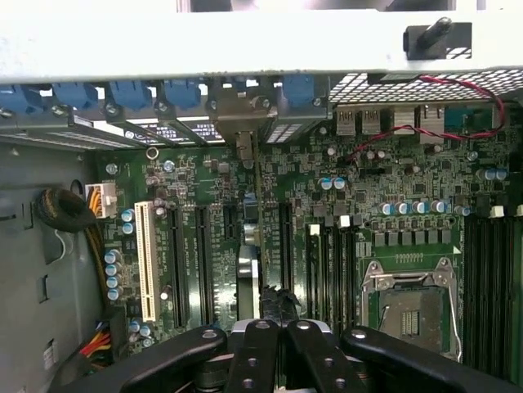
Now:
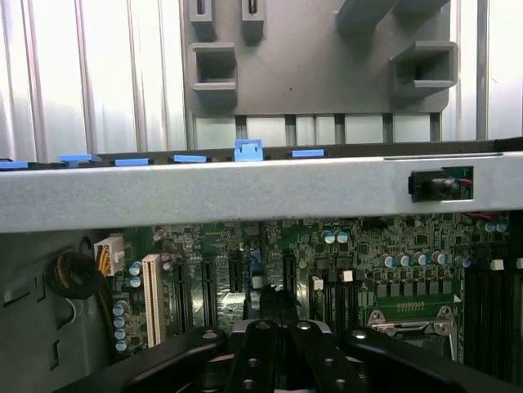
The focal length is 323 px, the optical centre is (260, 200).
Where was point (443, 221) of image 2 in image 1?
[442, 170]
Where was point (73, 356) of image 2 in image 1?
[62, 296]
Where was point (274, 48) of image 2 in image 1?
out of view
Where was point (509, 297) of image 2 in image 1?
[509, 248]
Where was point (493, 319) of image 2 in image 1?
[492, 271]
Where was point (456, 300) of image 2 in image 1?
[455, 251]
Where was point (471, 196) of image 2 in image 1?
[470, 57]
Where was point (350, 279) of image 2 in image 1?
[348, 224]
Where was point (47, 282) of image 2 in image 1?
[35, 211]
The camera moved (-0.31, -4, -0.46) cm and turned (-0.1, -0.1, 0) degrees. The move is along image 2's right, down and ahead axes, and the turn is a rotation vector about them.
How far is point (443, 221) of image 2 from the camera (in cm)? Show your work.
In image 1: (442, 170)
Lens distortion: small
Corrected for the turn = (442, 170) rotated by (0.1, 0.1, 0) degrees = (443, 169)
Shift in y = 169 - 221 = -52 px
Pixels from centre = 169 - 200 = -31 px
Depth = (focal length * move down - pixels from centre * move ahead) / shift = (323 * (-4) - (-31) * (-0.46)) / (-52) = (-1292 - 14.26) / (-52) = -1306.26 / (-52) = 25.1 cm
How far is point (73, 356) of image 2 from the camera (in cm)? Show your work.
In image 1: (62, 296)
Lens distortion: small
Corrected for the turn = (62, 296) rotated by (0.1, 0.1, 0) degrees = (63, 295)
Shift in y = 295 - 356 = -61 px
Pixels from centre = 295 - 200 = 95 px
Depth = (focal length * move down - pixels from centre * move ahead) / shift = (323 * (-4) - 95 * (-0.46)) / (-61) = (-1292 - (-43.7)) / (-61) = -1248.3 / (-61) = 20.5 cm
